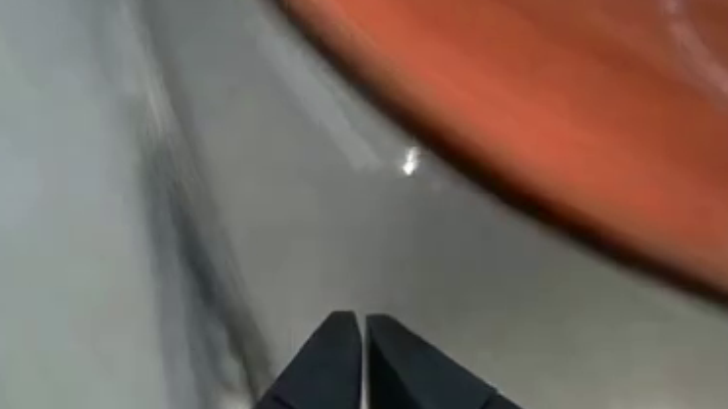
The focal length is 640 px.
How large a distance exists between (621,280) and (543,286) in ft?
0.041

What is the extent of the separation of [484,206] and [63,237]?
8.7 centimetres

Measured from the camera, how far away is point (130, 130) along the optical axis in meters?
0.126

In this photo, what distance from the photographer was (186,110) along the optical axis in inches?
4.87

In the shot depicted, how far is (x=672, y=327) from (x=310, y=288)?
0.063 meters

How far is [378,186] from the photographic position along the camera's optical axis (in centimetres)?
11.7

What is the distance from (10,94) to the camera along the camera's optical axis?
0.431ft

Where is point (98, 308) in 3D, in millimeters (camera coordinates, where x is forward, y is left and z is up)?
(130, 56, -22)

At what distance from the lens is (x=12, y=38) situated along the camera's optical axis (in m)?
0.131

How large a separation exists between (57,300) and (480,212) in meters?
0.090

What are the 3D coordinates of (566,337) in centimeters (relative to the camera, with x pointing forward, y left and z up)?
(11.2, -3.5, -2.3)

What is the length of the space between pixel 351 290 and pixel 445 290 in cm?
1.7

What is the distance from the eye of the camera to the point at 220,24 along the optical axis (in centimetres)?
12.2

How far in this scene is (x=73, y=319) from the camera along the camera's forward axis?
0.131 m

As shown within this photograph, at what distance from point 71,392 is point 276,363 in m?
0.048

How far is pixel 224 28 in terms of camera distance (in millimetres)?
122

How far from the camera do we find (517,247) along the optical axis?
0.113 metres

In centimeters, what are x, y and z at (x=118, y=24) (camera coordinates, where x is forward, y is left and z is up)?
(12.6, 4.9, 3.6)
